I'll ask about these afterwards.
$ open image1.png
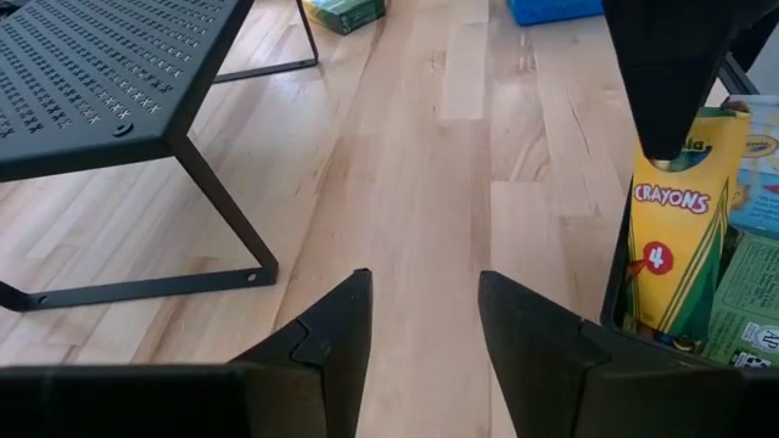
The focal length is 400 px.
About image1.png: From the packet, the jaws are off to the left as seen in the photo.
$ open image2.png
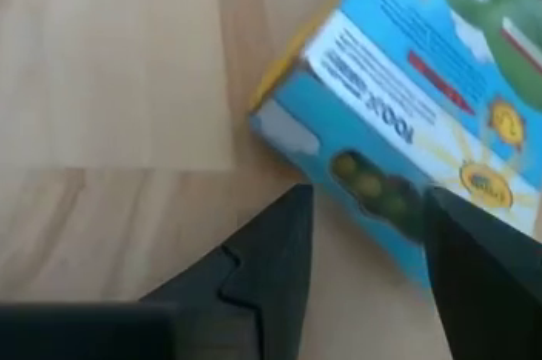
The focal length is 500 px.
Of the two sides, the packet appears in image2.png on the right.
